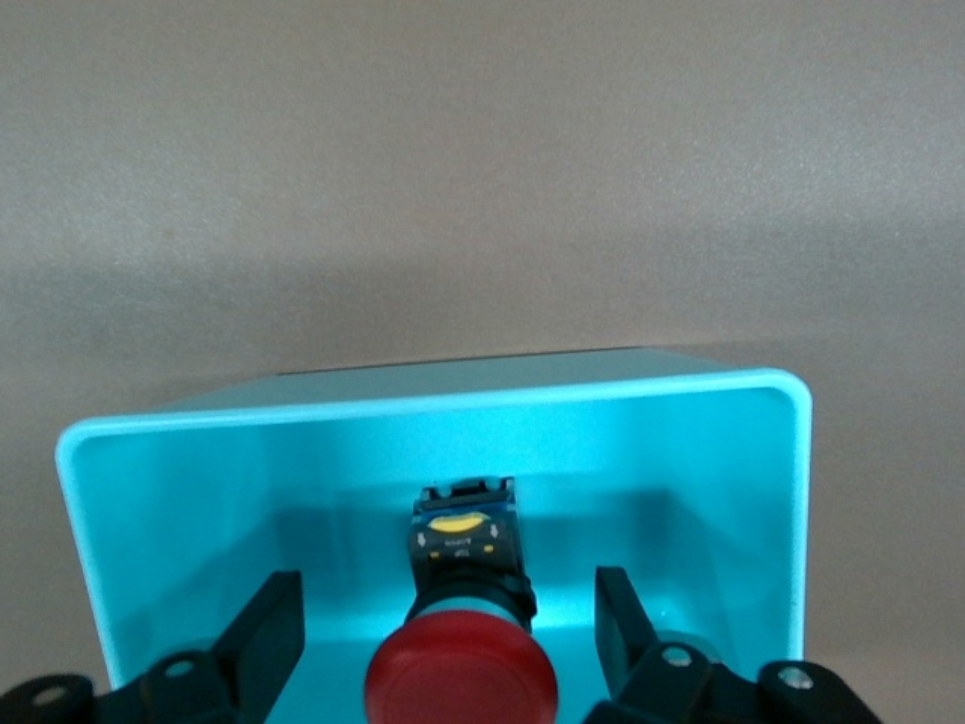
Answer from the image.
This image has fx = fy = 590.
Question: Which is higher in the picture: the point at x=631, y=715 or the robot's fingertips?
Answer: The robot's fingertips.

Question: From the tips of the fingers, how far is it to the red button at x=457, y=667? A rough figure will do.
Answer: ~6 cm.

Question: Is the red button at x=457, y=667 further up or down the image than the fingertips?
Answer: Down.

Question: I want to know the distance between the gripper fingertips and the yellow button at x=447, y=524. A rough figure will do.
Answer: ~3 cm.

